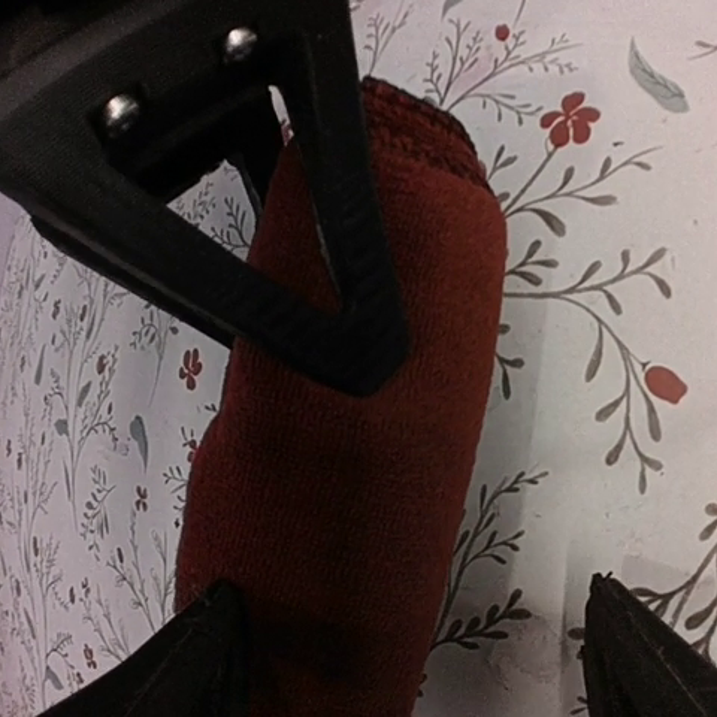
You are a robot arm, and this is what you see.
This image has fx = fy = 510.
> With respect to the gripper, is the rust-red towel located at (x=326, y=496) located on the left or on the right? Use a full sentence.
Horizontally, the rust-red towel located at (x=326, y=496) is offset from the gripper to the left.
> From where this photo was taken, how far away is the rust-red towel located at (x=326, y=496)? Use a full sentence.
The estimated depth of the rust-red towel located at (x=326, y=496) from the camera is 91 mm.
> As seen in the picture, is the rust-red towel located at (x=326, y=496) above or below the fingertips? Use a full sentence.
In the picture, the rust-red towel located at (x=326, y=496) is above the fingertips.
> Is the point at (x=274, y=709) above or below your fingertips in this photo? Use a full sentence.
The point at (x=274, y=709) appears below the fingertips in the photo.
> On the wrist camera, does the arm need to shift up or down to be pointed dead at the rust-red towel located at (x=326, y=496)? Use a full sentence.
As shown by the wrist cam, the gripper reaches the rust-red towel located at (x=326, y=496) in aim by moving up.
